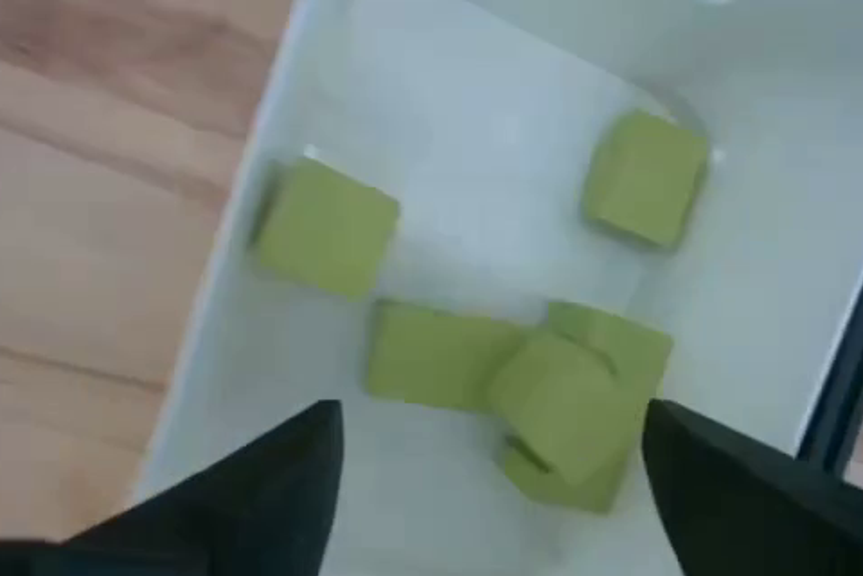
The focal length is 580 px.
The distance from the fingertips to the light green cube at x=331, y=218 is 83 mm.
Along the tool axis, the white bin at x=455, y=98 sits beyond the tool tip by 103 mm.
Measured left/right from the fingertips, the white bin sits 6 mm to the left.
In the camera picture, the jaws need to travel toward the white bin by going up.
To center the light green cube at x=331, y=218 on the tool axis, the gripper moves 41 mm to the left and 28 mm up.
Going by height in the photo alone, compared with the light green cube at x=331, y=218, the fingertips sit lower.
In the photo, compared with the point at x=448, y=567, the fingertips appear higher.
